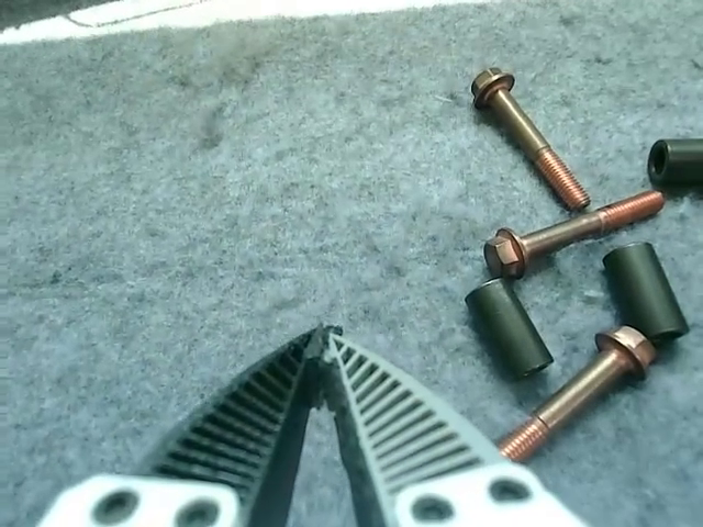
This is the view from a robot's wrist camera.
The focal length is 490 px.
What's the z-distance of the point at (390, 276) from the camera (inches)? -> 8.0 in.
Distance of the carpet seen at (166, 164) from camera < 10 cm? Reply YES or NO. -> NO.
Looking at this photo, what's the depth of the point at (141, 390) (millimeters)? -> 194 mm.
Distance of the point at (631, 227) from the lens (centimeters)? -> 20.0 cm.
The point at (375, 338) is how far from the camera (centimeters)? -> 19.2 cm.
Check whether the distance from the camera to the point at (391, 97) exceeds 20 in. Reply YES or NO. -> NO.
